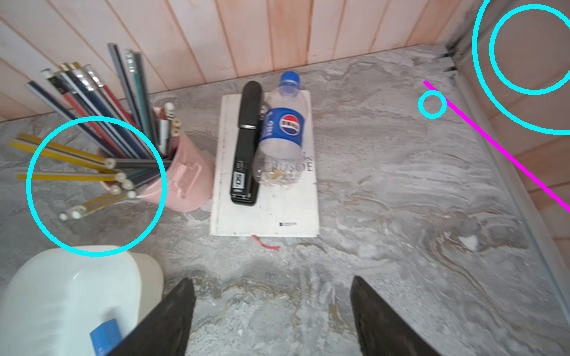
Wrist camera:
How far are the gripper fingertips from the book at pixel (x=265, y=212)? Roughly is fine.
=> 19 cm.
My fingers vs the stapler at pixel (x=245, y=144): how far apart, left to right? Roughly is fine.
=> Left: 4 cm.
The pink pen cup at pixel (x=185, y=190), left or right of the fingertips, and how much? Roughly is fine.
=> Left: 11 cm.
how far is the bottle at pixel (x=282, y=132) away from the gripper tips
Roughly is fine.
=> 18 cm.
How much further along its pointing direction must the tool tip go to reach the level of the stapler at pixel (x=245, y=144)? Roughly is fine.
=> 19 cm.
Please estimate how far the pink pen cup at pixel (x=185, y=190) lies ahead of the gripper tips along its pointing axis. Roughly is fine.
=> 15 cm.
